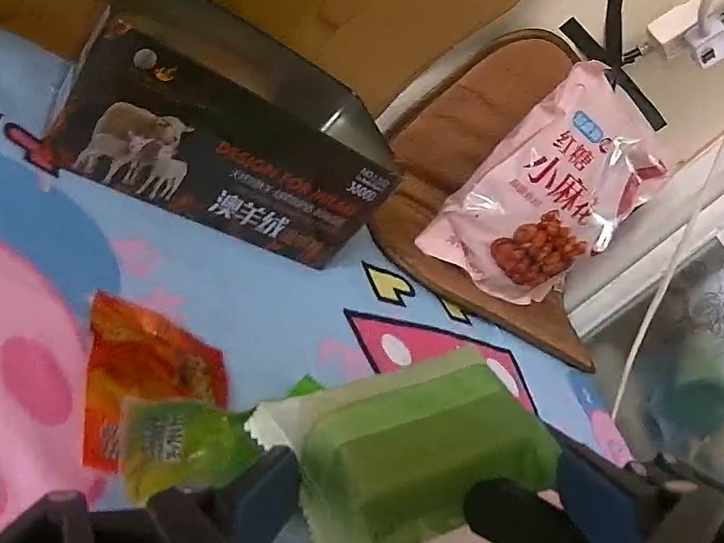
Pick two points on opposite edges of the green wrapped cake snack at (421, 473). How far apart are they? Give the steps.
Real span ≈ 4.6 cm
Edge pixels: (372, 376), (451, 531)
Span in the image = √((451 - 372)² + (531 - 376)²) = 174 px
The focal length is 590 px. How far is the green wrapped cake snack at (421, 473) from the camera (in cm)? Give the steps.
Depth = focal length · real span / span in the image = 590 · 4.6 / 174 = 15.6 cm
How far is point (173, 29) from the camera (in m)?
0.303
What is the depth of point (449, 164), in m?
0.548
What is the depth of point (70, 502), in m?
0.082
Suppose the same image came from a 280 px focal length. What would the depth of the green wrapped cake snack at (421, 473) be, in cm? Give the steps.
Depth = focal length · real span / span in the image = 280 · 4.6 / 174 = 7.4 cm
